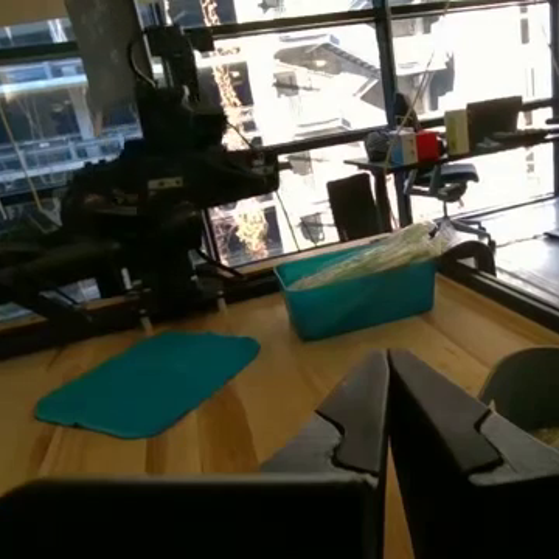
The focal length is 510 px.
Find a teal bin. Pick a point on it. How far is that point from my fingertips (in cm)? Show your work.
Where the fingertips would meet: at (395, 365), depth ≈ 10.9 cm
Teal bin: at (357, 303), depth ≈ 58.3 cm
Forward = object depth - fingertip depth = 58.3 - 10.9 = 47.4 cm
Right of the fingertips ≈ 0.3 cm
Down from the fingertips ≈ 0.9 cm
Straight-line distance = √(forward² + right² + down²) = √(47.4² + 0.3² + 0.9²) = 47.4 cm
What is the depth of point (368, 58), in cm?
365.3
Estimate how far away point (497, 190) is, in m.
4.171
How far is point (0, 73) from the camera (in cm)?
304.9
